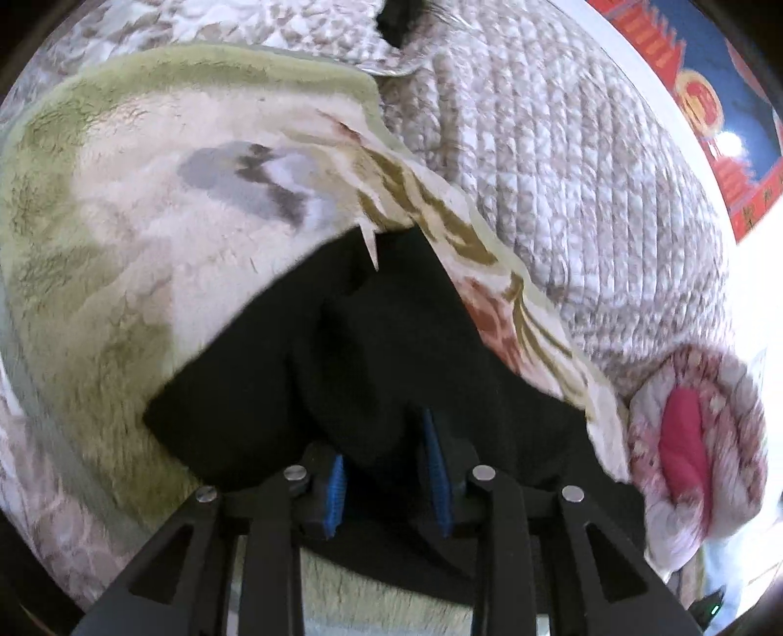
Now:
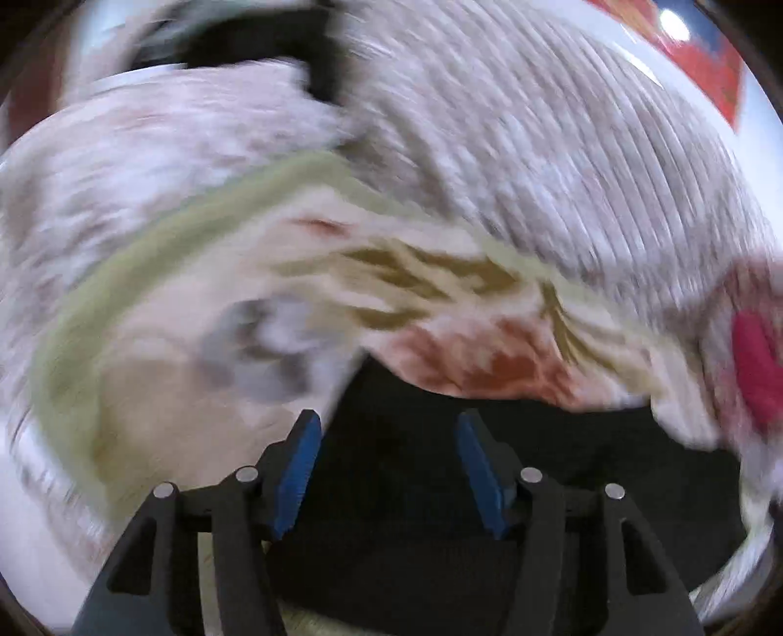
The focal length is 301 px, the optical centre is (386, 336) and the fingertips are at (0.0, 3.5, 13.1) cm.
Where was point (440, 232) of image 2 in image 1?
[444, 184]
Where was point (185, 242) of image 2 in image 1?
[220, 71]
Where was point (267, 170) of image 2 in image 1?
[315, 59]
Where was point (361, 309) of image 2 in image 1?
[361, 192]
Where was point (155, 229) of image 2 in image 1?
[202, 46]
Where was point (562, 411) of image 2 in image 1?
[510, 371]
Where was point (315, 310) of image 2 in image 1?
[321, 171]
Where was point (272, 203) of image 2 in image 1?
[307, 89]
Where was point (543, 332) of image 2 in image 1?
[507, 307]
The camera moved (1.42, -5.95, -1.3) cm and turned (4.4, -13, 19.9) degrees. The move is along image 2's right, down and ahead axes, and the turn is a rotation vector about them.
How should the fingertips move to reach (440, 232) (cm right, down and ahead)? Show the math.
Same point in image 1: (444, 184)
Lens distortion: too large to triangulate
Depth by eye ≈ 32.6 cm
Right of the camera ≈ 6.1 cm
Down from the camera ≈ -11.9 cm
From the fingertips = (right, down, depth) − fingertips = (6.1, -11.9, 32.6) − (0.0, 3.5, 13.1) = (6.1, -15.4, 19.5) cm
Between the fingers? no
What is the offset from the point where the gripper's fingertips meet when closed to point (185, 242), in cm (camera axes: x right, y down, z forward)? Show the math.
Same point in image 1: (220, 71)
Lens distortion: too large to triangulate
Depth by eye ≈ 17.6 cm
Right of the camera ≈ -14.6 cm
Down from the camera ≈ -6.8 cm
From the fingertips = (right, down, depth) − fingertips = (-14.6, -6.8, 17.6) − (0.0, 3.5, 13.1) = (-14.6, -10.3, 4.5) cm
Between the fingers? no
